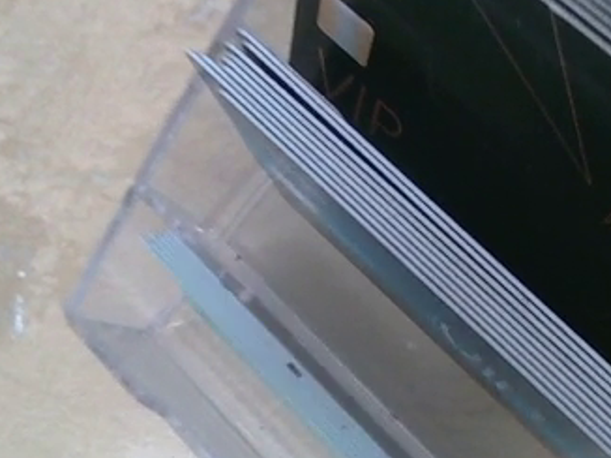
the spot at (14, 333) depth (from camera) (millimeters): 210
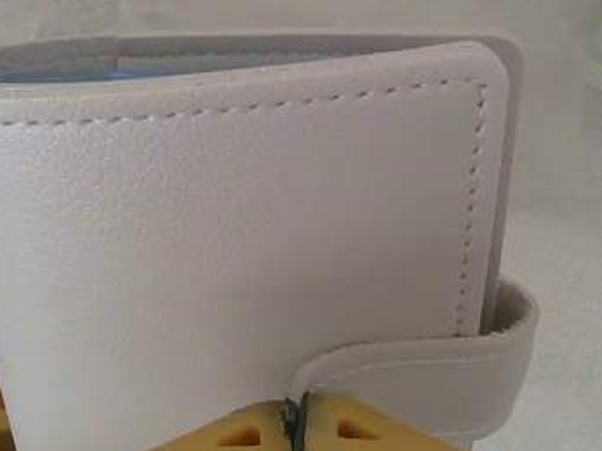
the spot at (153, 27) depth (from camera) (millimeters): 364
